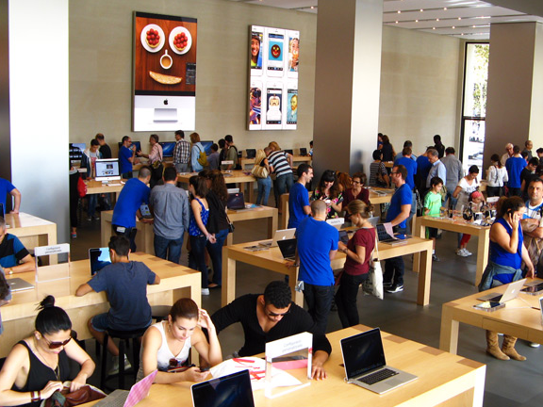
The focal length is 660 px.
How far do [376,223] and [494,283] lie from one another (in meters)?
1.67

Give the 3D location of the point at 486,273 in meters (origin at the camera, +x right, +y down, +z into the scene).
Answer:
(1.94, 0.63, 5.89)

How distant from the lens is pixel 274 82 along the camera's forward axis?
52.5 ft

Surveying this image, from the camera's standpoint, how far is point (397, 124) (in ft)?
63.8

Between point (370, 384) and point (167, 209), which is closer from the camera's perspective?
point (370, 384)

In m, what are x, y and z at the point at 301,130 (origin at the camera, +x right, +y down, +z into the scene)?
(0.76, -1.87, 16.99)

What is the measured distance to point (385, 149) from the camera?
1535 cm

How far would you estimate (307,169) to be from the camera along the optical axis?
7637 mm

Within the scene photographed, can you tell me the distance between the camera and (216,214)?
7.45m

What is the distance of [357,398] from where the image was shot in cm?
337

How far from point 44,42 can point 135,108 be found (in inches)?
228

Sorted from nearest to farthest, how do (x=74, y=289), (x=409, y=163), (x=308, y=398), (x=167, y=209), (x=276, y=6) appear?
(x=308, y=398) < (x=74, y=289) < (x=167, y=209) < (x=409, y=163) < (x=276, y=6)

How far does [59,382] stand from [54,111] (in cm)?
509

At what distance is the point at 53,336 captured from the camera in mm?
3498

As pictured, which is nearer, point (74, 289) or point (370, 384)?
point (370, 384)

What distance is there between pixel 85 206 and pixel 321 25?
5.48 meters

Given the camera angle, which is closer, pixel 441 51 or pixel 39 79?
pixel 39 79

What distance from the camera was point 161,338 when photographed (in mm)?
3712

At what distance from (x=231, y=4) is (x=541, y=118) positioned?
7949mm

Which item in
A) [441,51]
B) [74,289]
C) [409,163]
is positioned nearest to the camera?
[74,289]

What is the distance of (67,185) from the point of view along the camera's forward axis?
8.23 m

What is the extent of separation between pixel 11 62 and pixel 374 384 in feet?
19.3

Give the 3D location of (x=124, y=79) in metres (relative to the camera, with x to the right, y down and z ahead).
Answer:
(-2.94, -2.49, 13.43)
